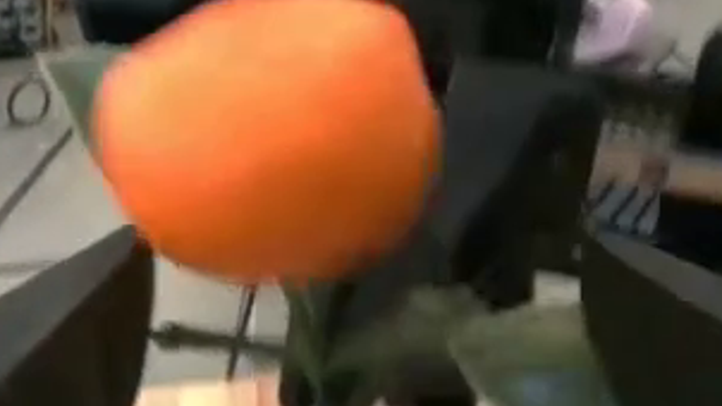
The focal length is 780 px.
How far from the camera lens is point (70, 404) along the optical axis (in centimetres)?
7.8

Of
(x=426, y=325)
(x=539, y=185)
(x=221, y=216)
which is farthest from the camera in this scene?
(x=539, y=185)

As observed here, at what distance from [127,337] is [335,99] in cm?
3.8

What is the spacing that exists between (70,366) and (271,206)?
2.7 cm

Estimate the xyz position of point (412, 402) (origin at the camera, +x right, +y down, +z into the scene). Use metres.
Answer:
(0.035, 0.142, 0.577)

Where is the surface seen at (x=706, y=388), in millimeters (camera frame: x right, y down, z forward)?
(35, 19, 85)

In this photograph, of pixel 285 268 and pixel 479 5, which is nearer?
pixel 285 268

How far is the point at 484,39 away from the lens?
177 millimetres

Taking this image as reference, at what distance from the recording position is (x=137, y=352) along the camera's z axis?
0.325 ft

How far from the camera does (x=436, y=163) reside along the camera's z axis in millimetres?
105

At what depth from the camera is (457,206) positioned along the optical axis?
149mm

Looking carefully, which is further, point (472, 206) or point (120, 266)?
point (472, 206)

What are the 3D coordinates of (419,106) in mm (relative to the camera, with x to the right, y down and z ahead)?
(7, -13, 99)

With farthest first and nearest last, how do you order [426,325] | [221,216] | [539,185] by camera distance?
[539,185] → [426,325] → [221,216]

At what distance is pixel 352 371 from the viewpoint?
13.6cm

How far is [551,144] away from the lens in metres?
0.158

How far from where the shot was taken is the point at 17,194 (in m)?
3.420

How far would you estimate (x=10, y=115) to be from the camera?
4.447 m

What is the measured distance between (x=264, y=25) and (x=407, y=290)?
6.4 cm

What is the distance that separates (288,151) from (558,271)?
0.111 m

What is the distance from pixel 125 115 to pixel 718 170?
0.126 m

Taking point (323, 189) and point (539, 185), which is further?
point (539, 185)

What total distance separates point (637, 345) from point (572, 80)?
0.069 m
